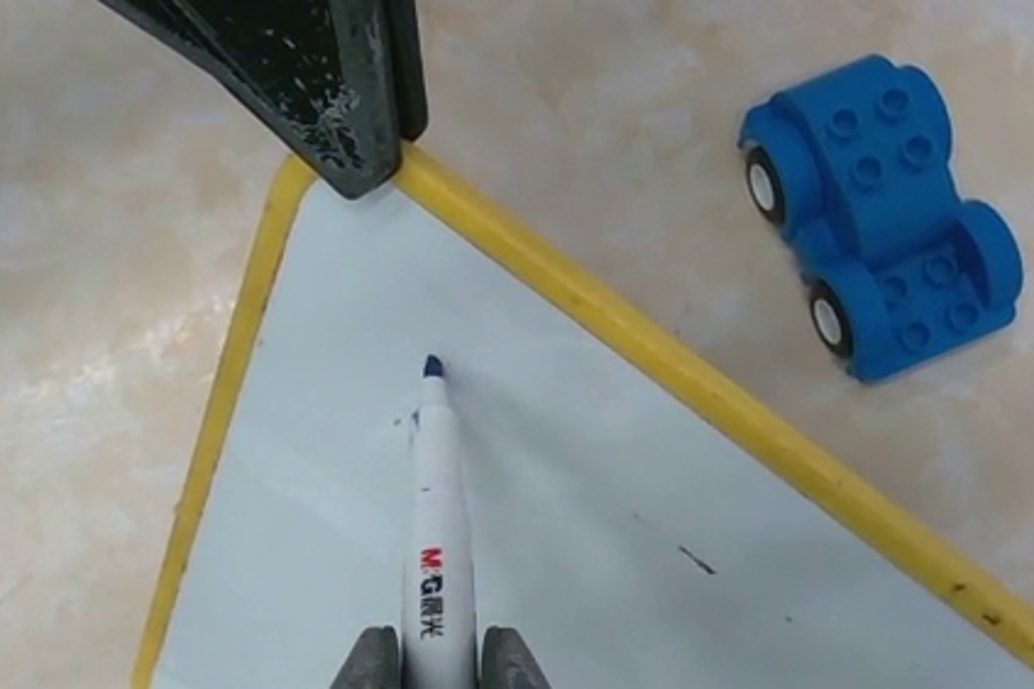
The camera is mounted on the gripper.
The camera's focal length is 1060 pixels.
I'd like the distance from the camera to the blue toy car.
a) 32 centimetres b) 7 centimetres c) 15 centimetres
a
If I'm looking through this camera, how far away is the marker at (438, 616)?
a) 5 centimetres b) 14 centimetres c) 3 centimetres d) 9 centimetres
b
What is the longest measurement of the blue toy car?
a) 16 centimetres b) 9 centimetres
b
